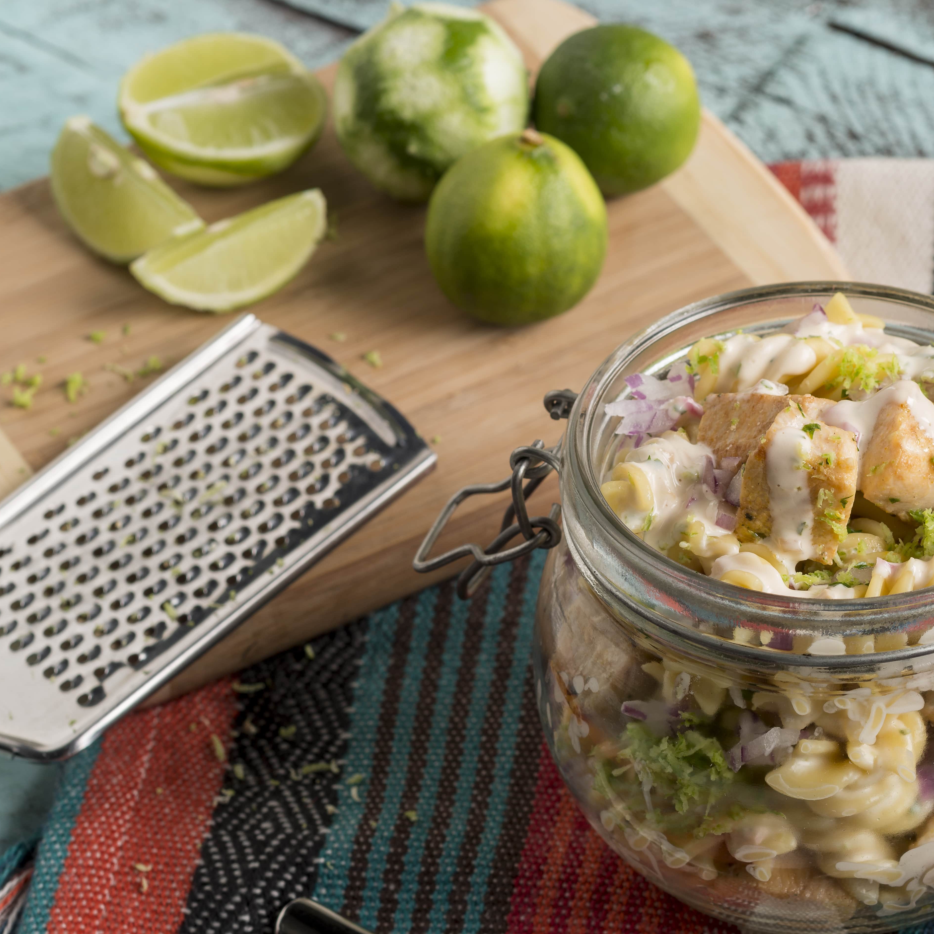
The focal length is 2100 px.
The breadth of the lime wedge @ (222, 107) is about 2 inches.
Taking depth into account, the lime wedge @ (222, 107) and the glass jar @ (822, 686) are 11 inches apart.
Of the metal wire bail clasp @ (512, 518) and the lime wedge @ (222, 107), the one nearer the lens is the metal wire bail clasp.
As far as I can tell, the glass jar is 14 inches from the camera.
